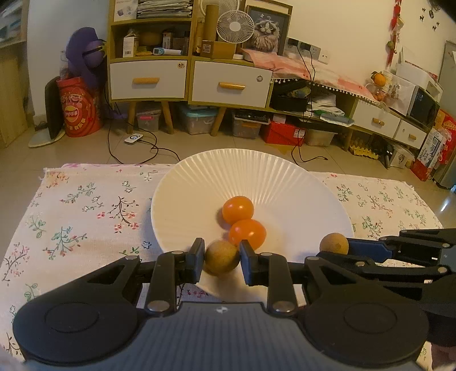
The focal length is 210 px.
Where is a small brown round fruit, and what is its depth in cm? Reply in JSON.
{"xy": [221, 257], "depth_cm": 13.9}
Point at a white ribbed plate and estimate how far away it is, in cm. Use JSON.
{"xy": [199, 183], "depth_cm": 23.9}
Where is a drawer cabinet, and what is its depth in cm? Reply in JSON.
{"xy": [188, 80], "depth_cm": 83.9}
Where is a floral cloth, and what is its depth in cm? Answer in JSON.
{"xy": [85, 205], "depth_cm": 21.8}
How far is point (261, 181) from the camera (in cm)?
26.8
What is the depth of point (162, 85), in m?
0.838
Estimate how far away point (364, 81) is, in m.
1.086
